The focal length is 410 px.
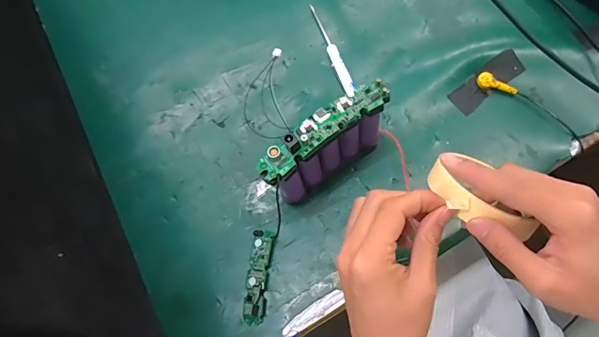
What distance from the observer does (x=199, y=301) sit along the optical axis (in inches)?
14.53

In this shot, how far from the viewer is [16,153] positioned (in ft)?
0.977

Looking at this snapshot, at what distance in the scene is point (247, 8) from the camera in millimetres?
487

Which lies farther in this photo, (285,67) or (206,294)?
(285,67)

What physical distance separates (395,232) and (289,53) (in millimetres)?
262

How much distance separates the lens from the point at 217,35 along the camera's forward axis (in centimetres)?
47.6

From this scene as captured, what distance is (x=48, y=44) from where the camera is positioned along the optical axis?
501mm

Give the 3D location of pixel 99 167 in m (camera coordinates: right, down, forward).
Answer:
(-0.187, 0.001, 0.428)

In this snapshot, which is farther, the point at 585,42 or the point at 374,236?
the point at 585,42

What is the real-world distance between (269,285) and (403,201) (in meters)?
0.158

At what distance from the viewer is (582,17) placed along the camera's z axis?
1.358 feet

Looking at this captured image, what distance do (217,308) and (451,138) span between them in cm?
26.7

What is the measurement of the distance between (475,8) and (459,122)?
141 millimetres

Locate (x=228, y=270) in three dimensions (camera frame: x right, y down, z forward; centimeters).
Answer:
(-6.1, 9.1, 37.6)

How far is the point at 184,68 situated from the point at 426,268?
329 mm

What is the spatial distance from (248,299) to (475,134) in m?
0.262

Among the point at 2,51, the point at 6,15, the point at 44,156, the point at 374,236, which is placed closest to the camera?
the point at 374,236

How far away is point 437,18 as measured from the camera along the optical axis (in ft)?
1.465

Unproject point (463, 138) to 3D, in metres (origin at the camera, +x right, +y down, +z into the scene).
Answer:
(0.161, -0.030, 0.390)

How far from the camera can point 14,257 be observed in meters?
0.231

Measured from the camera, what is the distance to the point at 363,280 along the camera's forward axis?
0.251 metres

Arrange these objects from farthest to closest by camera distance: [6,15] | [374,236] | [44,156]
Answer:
[6,15], [44,156], [374,236]

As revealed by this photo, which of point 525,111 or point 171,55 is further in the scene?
point 171,55
